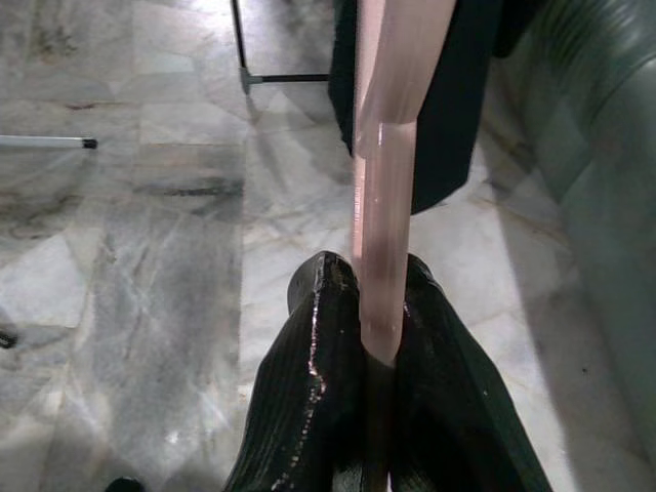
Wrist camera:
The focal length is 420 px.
Operator: Is the spot at (84, 132) further away from the camera than the spot at (172, 283)?
Robot: Yes.
Operator: What's the camera's distance to the spot at (201, 283)? Tell me briefly.
Robot: It's about 84.6 cm away.
Operator: Camera-to-spot at (182, 167) range? Tell me briefly.
Robot: It's roughly 99.1 cm from the lens.
Operator: Is it the spot at (297, 92) or the spot at (275, 276) that's closer to the camera? Tell me briefly.
Robot: The spot at (275, 276) is closest.
Operator: Tell me how far into the scene the spot at (103, 118) sits, measured from the camera. Tell me briefly.
Robot: 107.9 cm or so.
Operator: How far off is the spot at (275, 276) from the spot at (297, 92)? Tell me briefly.
Robot: Just about 53.9 cm.
